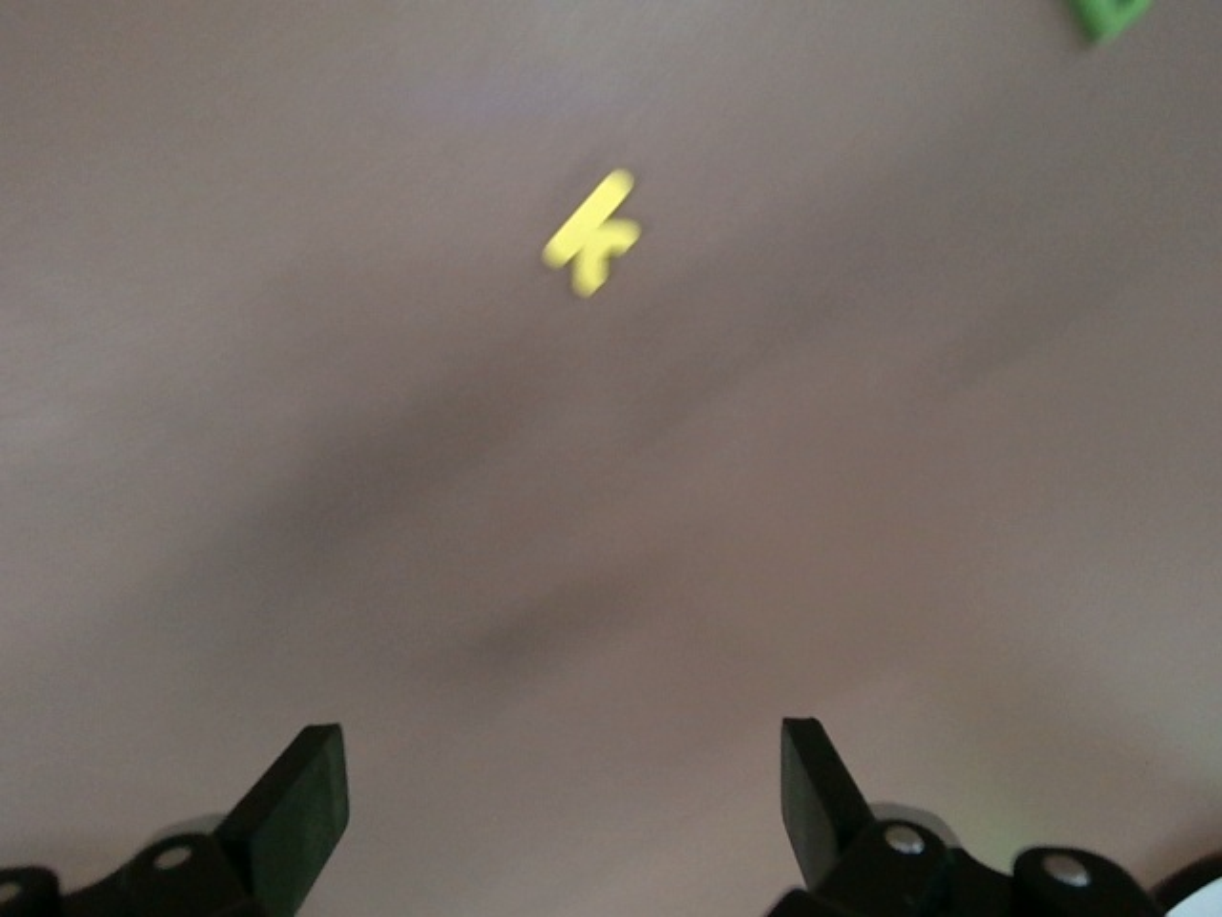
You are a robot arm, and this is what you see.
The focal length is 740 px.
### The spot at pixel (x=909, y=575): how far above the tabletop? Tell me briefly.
Relative to the tabletop, the height of the spot at pixel (x=909, y=575) is 0 mm.

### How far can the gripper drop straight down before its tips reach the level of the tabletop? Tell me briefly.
The tool tip's height over the tabletop is 125 mm.

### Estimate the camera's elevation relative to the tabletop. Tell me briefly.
The camera is 257 mm above the tabletop.

